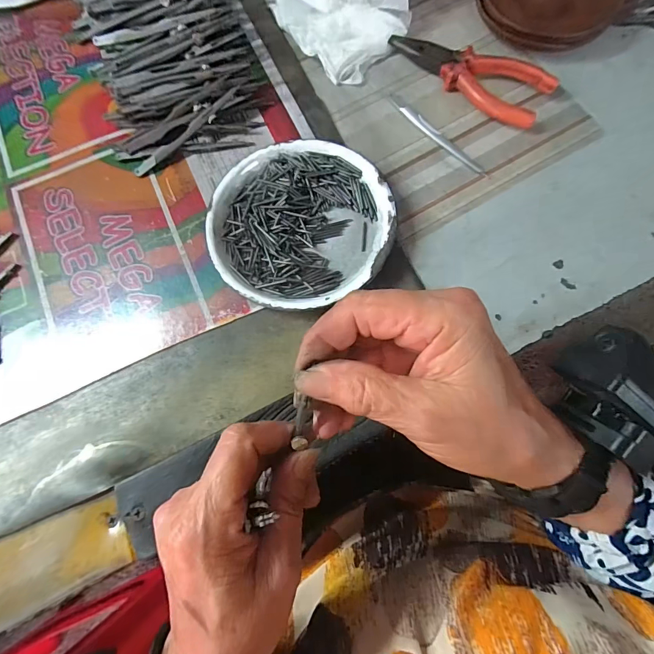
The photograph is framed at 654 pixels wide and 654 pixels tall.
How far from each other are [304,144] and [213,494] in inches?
10.01

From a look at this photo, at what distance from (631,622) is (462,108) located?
1.164ft

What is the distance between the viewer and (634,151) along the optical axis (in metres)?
0.29

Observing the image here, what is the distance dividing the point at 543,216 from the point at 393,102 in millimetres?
154

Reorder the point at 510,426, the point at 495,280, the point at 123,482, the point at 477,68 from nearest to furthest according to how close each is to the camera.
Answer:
the point at 510,426
the point at 123,482
the point at 495,280
the point at 477,68

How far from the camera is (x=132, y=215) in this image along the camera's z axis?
0.30 m

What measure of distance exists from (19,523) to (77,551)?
4.3cm

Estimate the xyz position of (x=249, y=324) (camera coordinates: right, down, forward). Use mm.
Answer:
(-54, -2, 273)

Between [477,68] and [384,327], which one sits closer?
[384,327]

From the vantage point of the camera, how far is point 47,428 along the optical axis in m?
0.26

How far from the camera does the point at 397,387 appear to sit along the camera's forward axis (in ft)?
0.49

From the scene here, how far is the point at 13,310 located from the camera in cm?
28.6

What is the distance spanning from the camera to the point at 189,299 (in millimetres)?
280

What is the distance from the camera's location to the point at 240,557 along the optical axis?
0.15 metres

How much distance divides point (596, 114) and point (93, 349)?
1.410 ft

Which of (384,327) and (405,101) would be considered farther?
(405,101)

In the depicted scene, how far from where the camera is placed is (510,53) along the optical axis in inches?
13.05

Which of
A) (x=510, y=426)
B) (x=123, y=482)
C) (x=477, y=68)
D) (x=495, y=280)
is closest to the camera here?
(x=510, y=426)

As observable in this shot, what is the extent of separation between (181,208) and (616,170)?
0.34 m

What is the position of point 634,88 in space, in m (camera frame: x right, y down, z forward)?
(0.256, -0.198, 0.313)

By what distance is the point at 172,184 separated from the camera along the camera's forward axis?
0.31m

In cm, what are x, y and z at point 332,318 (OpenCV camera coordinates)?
(0.3, -0.3, 15.7)

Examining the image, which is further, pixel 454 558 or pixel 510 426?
pixel 454 558
